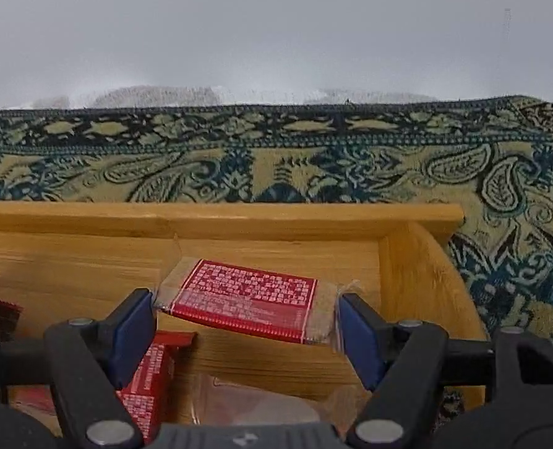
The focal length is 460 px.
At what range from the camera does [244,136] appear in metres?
0.344

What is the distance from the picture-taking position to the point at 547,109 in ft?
1.111

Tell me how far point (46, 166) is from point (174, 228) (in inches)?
6.36

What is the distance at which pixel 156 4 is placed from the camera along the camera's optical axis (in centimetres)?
37.5

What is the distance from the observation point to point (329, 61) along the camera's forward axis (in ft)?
1.319

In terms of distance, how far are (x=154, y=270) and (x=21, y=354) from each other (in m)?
0.153

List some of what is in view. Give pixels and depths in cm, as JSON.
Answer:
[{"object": "red label", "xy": [247, 299], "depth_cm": 14.9}]

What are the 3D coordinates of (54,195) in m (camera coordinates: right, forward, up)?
(-0.156, 0.298, 0.018)

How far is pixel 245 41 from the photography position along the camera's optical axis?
15.58 inches

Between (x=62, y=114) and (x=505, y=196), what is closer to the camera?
(x=505, y=196)

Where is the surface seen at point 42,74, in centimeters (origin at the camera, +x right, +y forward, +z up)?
(-25.2, 43.5, 16.0)

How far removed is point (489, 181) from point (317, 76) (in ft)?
0.662

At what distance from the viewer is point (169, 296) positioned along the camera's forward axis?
0.150 metres

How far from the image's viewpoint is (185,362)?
192 millimetres

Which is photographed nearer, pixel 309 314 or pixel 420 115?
pixel 309 314

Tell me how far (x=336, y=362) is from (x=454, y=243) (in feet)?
0.333

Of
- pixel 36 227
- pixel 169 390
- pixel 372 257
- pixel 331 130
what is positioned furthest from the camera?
pixel 331 130

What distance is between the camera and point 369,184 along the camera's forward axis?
0.286 m
